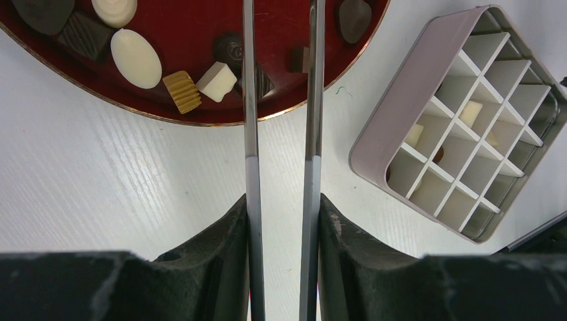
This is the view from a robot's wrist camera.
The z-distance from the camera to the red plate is 213mm.
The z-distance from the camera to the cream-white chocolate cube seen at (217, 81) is 209mm.
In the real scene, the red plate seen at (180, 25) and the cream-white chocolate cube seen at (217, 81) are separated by 53mm, point to point.
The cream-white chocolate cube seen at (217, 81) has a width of 26mm.
